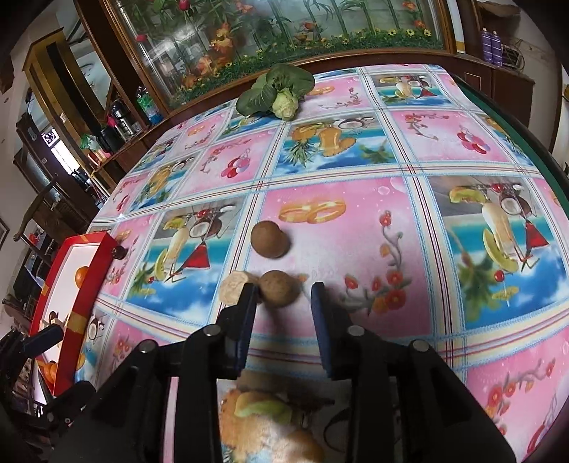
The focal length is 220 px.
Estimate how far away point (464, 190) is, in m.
0.130
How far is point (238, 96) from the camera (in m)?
1.048
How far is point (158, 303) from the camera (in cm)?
16.6
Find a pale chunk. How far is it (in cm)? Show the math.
Pixel: (233, 287)
Edge pixels: (220, 301), (248, 272)
Size in the image = √((248 − 220)² + (301 − 272)²) = 40 px
Physical size ≈ 2.6 cm
Depth = focal length × physical size / size in the image = 220 × 2.6 / 40 = 14.3 cm
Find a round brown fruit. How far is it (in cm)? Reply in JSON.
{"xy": [279, 289], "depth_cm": 12.2}
